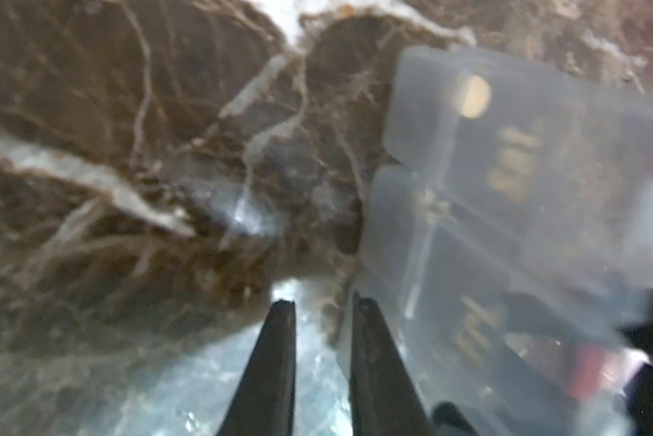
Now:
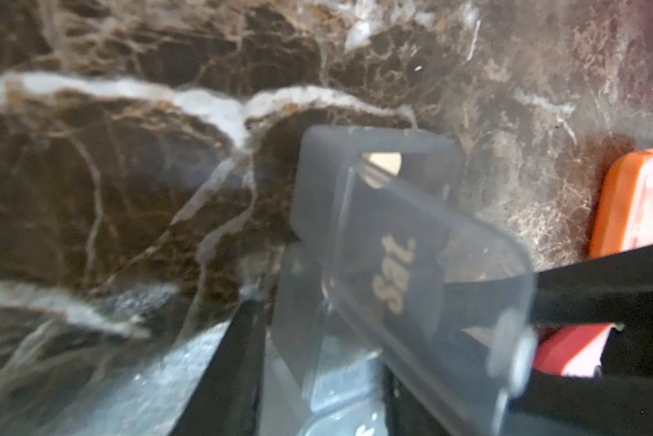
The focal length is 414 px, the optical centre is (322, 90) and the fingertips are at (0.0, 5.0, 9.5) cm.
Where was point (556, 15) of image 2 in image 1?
out of view
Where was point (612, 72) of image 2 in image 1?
out of view
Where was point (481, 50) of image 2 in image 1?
out of view
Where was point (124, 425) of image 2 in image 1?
[166, 326]
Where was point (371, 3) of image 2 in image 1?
out of view
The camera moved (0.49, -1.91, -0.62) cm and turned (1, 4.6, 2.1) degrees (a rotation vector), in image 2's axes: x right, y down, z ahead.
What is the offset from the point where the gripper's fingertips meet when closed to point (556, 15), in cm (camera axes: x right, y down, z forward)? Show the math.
In image 1: out of view, so can't triangulate
Depth by eye: about 15.7 cm
Right of the camera = (x - centre x) * depth / focal length = (556 - 322) * 15.7 / 414 = 8.9 cm
Down from the camera = (y - centre y) * depth / focal length = (15 - 90) * 15.7 / 414 = -2.8 cm
From the fingertips = (right, down, depth) - fingertips = (8.9, -2.8, 15.7) - (0.0, 5.0, 9.5) = (8.9, -7.8, 6.2) cm
Would closing now pinch that exact spot? no
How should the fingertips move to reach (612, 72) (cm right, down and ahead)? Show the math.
In image 1: out of view, so can't triangulate
Depth by eye: about 19.3 cm
Right of the camera = (x - centre x) * depth / focal length = (612 - 322) * 19.3 / 414 = 13.5 cm
Down from the camera = (y - centre y) * depth / focal length = (72 - 90) * 19.3 / 414 = -0.8 cm
From the fingertips = (right, down, depth) - fingertips = (13.5, -0.8, 19.3) - (0.0, 5.0, 9.5) = (13.5, -5.8, 9.8) cm
Would closing now pinch that exact spot? no
